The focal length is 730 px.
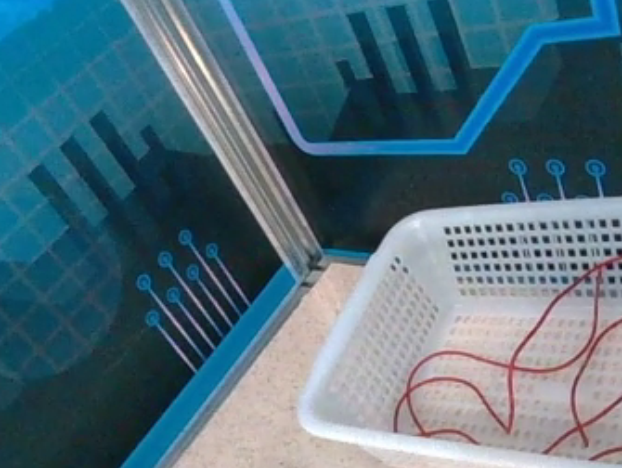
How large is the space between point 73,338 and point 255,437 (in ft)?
0.692

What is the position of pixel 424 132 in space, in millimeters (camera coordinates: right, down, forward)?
(110, -98, 711)

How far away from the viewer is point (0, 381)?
0.690 meters

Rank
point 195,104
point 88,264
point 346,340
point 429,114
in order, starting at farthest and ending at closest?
point 195,104 → point 88,264 → point 429,114 → point 346,340

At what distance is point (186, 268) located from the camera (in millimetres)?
839

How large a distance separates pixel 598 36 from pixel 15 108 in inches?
20.05

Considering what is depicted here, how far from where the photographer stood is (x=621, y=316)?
63.0 centimetres

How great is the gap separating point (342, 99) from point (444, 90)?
0.121m

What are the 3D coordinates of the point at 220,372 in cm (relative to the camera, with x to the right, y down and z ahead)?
(-10.6, 16.2, 84.8)

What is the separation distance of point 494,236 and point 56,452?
487 mm

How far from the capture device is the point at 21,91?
0.690 m

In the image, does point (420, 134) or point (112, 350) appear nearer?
point (420, 134)

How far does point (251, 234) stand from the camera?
0.910 meters

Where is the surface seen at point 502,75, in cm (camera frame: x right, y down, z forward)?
(16.1, -13.3, 61.4)

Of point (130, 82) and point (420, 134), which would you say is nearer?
point (420, 134)

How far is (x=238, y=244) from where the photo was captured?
0.896 m

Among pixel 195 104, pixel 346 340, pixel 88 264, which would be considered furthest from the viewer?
pixel 195 104

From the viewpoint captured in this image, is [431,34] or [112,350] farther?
[112,350]

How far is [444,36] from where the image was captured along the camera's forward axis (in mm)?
622

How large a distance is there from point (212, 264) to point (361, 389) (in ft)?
0.990

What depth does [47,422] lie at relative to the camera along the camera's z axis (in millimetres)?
726

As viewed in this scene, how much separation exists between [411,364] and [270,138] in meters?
0.327

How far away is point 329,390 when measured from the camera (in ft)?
1.989
